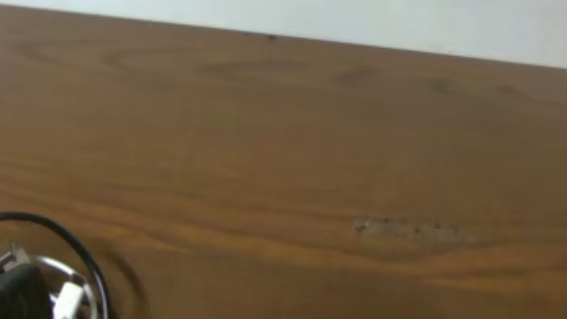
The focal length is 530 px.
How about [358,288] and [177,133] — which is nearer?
[358,288]

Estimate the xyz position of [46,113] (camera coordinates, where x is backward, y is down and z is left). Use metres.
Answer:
(-0.438, -0.038, 0.192)

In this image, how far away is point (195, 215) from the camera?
354mm

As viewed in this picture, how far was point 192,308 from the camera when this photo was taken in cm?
29.6

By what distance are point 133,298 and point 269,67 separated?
292 millimetres

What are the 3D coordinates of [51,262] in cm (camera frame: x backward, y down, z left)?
(-31.3, 5.9, 13.2)

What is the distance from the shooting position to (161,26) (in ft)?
1.95

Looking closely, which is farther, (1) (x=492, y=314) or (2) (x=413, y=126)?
(2) (x=413, y=126)

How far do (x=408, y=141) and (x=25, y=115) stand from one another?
0.31 meters

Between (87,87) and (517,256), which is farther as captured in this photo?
(87,87)

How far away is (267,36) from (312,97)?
0.14 meters

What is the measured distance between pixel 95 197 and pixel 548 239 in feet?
1.00

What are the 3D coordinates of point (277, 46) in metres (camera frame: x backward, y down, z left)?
(-0.573, -0.123, 0.006)

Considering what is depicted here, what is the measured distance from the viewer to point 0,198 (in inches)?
13.97

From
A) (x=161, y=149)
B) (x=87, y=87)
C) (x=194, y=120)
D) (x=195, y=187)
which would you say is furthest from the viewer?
(x=87, y=87)

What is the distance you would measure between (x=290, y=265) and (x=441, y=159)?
0.552 ft

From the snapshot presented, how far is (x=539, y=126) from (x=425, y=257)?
216 millimetres

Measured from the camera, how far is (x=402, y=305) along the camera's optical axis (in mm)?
304

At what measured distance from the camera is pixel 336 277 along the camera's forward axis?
12.53 inches

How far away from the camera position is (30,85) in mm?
473

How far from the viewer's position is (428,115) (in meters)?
0.48

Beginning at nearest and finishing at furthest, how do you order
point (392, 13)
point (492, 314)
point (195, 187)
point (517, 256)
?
point (492, 314) → point (517, 256) → point (195, 187) → point (392, 13)

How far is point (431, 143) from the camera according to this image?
1.442 ft
